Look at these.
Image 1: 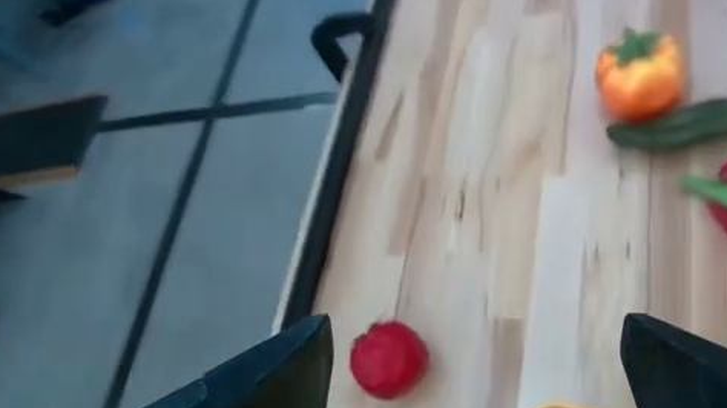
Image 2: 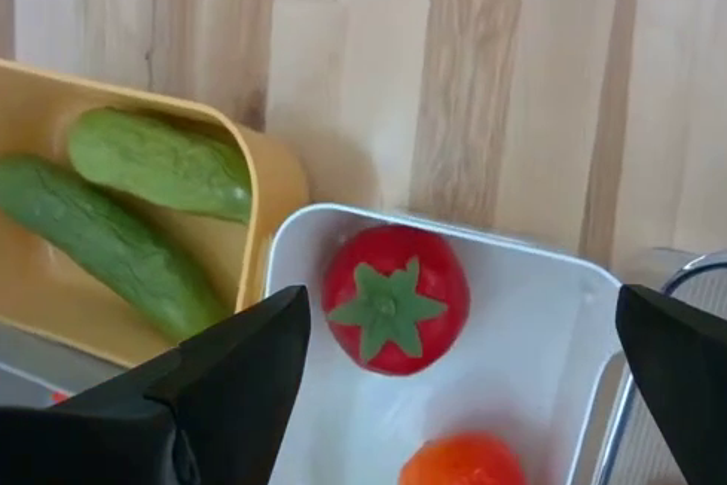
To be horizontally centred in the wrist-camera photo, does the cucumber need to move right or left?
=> right
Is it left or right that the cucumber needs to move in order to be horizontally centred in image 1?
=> left
